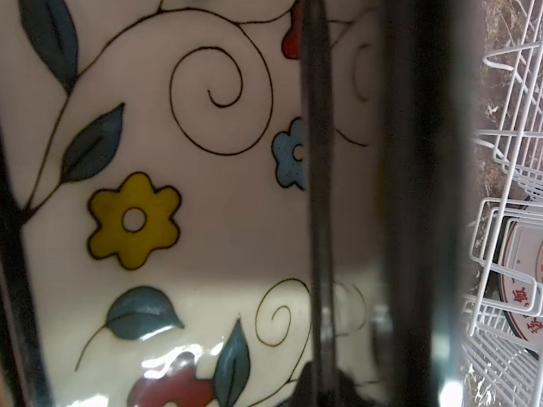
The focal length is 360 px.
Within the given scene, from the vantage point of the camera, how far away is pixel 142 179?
147 mm

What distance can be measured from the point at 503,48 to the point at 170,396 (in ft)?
1.252

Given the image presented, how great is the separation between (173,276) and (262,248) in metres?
0.041

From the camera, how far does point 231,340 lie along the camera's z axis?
18.2 centimetres

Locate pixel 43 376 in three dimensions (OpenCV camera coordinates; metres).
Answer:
(-0.072, 0.053, 0.145)

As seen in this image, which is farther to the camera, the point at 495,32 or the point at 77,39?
the point at 495,32

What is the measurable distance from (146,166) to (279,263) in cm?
7.7

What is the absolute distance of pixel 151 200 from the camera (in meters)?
0.151

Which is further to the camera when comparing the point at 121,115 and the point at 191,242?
the point at 191,242

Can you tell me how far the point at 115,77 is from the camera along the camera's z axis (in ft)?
0.440

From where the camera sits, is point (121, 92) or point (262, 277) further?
point (262, 277)

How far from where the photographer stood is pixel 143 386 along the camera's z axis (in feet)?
0.534

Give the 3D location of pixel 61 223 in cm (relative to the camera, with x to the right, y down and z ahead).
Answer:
(-6.5, 0.5, 13.7)

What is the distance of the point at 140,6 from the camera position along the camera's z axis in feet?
0.433

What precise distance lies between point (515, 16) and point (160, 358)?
0.432 meters

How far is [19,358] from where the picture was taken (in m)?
0.141

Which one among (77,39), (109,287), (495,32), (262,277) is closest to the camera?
(77,39)

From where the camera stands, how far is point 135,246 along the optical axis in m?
0.152

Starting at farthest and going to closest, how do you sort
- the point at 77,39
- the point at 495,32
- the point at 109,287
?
the point at 495,32, the point at 109,287, the point at 77,39

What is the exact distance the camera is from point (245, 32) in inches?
6.04

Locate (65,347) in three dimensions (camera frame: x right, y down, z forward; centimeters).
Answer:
(-6.7, 4.5, 14.6)

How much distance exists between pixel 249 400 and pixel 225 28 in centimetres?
15.9
